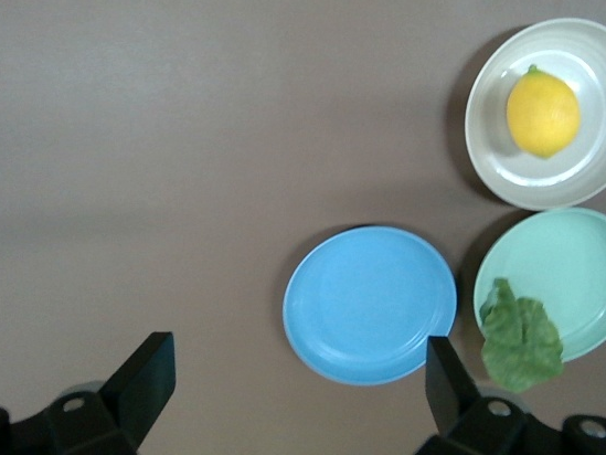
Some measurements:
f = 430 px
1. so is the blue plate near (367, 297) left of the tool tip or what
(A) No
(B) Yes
A
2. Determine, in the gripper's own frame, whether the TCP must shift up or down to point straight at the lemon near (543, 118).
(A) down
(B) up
B
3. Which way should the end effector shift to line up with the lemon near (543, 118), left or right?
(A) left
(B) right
B
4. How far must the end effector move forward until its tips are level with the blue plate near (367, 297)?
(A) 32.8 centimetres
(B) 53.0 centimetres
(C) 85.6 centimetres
A
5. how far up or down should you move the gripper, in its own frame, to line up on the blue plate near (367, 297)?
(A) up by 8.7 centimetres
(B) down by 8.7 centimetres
B
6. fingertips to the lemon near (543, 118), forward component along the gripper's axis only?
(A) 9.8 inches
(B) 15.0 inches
A
